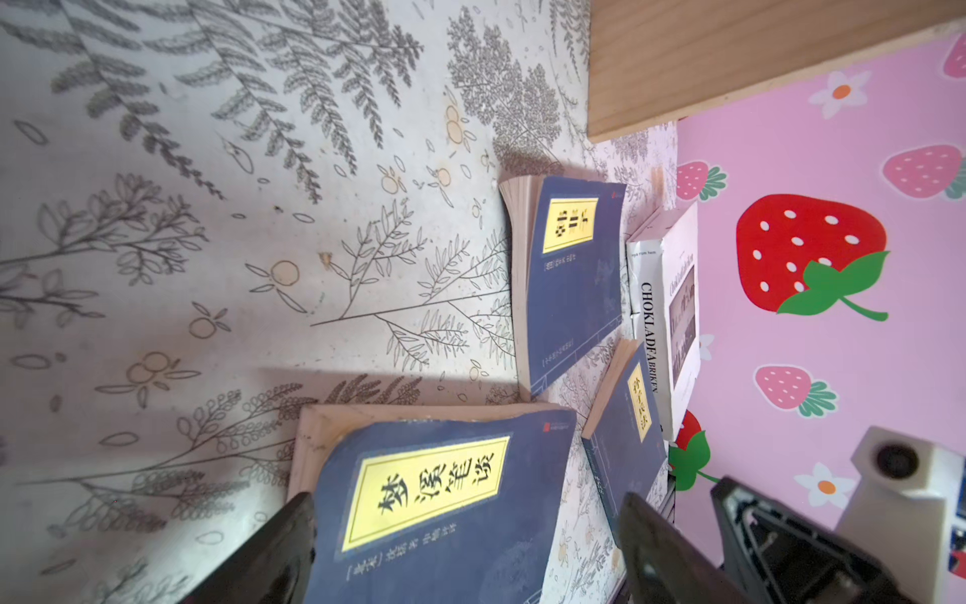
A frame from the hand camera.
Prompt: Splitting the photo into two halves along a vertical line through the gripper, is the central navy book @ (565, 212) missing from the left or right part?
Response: left

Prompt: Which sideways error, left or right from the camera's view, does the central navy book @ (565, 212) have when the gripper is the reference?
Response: right

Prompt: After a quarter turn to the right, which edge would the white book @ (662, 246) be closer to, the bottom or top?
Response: bottom

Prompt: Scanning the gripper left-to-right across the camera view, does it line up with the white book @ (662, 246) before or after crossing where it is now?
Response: after

